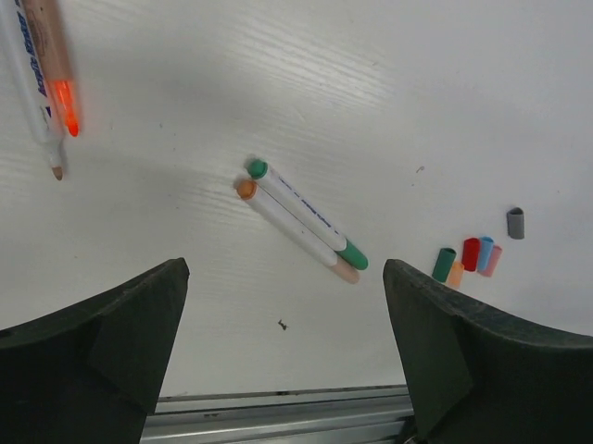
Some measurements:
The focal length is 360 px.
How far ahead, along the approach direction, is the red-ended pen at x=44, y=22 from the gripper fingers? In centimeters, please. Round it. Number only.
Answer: 8
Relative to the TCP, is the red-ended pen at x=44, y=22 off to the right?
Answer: No
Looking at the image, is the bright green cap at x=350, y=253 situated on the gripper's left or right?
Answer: right
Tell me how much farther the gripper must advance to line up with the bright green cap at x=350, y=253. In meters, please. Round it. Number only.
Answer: 0.07
